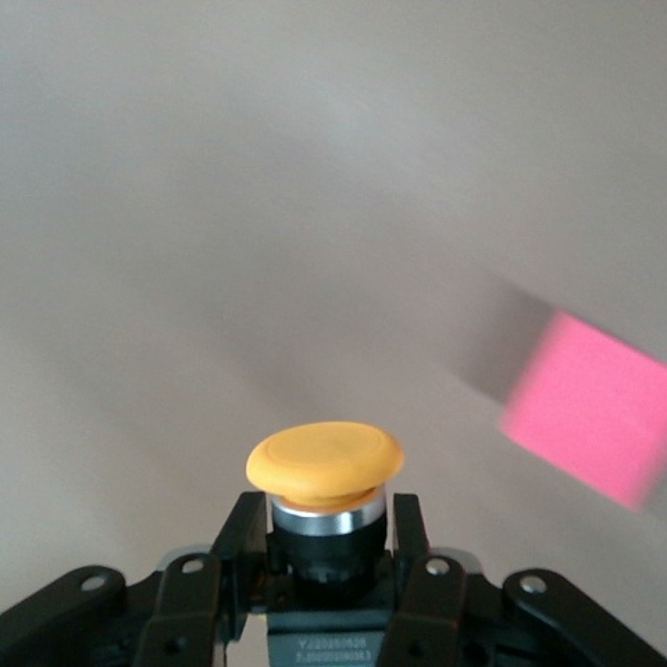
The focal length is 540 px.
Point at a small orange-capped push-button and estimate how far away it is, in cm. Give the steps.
Position in the image: (324, 466)
Endpoints: (248, 466), (399, 466)
Size in pixels = 399 - 248 = 151 px
Real size ≈ 3.6 cm
Depth = focal length · real size / size in pixels = 540 · 3.6 / 151 = 12.9 cm
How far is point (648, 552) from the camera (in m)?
0.276
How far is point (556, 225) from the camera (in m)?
0.278
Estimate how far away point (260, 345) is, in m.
0.340
